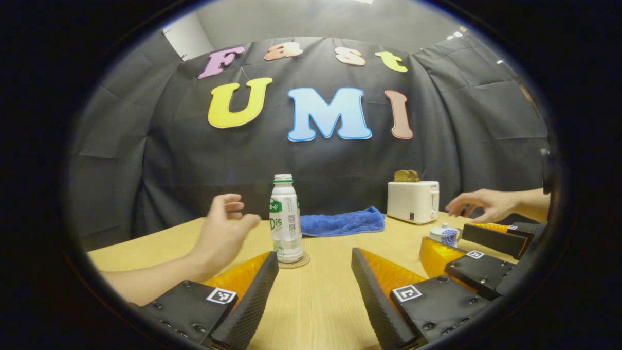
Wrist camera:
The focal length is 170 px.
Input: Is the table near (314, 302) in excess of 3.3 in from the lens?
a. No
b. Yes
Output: b. Yes
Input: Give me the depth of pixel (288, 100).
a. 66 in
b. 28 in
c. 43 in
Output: b. 28 in
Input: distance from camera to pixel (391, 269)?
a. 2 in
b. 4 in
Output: b. 4 in
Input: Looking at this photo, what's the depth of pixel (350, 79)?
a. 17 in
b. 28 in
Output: b. 28 in
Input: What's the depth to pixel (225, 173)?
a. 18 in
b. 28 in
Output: b. 28 in
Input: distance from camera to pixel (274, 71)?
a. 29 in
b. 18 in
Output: a. 29 in
